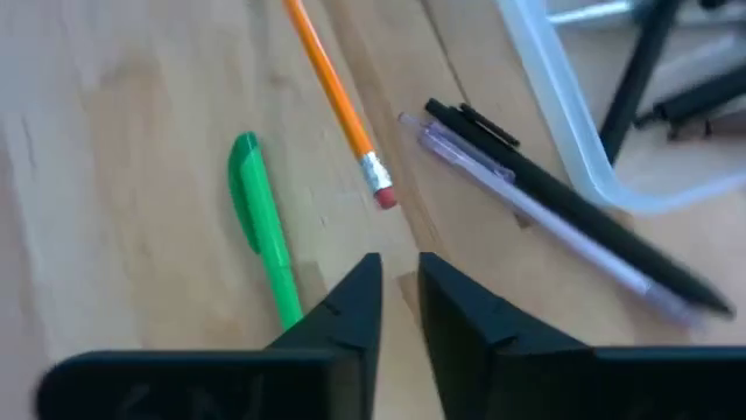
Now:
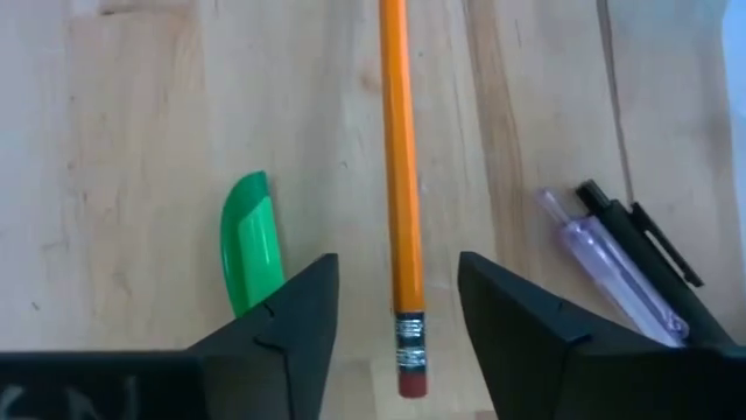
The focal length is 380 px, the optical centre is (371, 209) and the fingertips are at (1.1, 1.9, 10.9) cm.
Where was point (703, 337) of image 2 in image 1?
[529, 178]
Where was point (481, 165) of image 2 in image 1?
[362, 111]
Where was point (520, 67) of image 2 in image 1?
[374, 43]
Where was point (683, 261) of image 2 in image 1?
[504, 133]
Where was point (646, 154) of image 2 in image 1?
[469, 72]
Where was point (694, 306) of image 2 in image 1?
[518, 160]
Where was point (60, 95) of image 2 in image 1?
[85, 141]
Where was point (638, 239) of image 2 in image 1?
[471, 127]
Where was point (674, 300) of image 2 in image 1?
[502, 159]
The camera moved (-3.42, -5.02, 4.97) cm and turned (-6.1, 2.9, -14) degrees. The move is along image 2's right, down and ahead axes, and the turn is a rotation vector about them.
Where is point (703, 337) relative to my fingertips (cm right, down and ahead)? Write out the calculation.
In image 1: (529, 178)
Lens distortion: small
Corrected for the turn = (529, 178) rotated by (6.1, -2.9, 14) degrees = (516, 175)
Disparity in x = 516 - 703 = -187 px
Pixels from centre = 516 - 371 = 145 px
Depth = (focal length * move right - pixels from centre * move ahead) / disparity = (380 * (-3.42) - 145 * 4.97) / (-187) = (-1299.6 - 720.65) / (-187) = -2020.25 / (-187) = 10.8 cm
Right of the camera: about 9.6 cm
Down from the camera: about 3.7 cm
Offset = (right, down, depth) - fingertips = (9.6, 3.7, 10.8) - (1.1, 1.9, 10.9) = (8.5, 1.8, -0.1) cm
If I closed now, would that point be between the fingertips? no
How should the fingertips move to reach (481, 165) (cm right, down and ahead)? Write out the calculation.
In image 1: (362, 111)
Lens distortion: small
Corrected for the turn = (362, 111) rotated by (6.1, -2.9, 14) degrees = (372, 65)
Disparity in x = 372 - 481 = -109 px
Pixels from centre = 372 - 371 = 1 px
Depth = (focal length * move right - pixels from centre * move ahead) / disparity = (380 * (-3.42) - 1 * 4.97) / (-109) = (-1299.6 - 4.97) / (-109) = -1304.57 / (-109) = 12.0 cm
Right of the camera = (x - centre x) * depth / focal length = (481 - 371) * 12.0 / 380 = 3.5 cm
Down from the camera = (y - centre y) * depth / focal length = (165 - 209) * 12.0 / 380 = -1.4 cm
Offset = (right, down, depth) - fingertips = (3.5, -1.4, 12.0) - (1.1, 1.9, 10.9) = (2.4, -3.3, 1.1) cm
If I closed now, would that point be between the fingertips? no
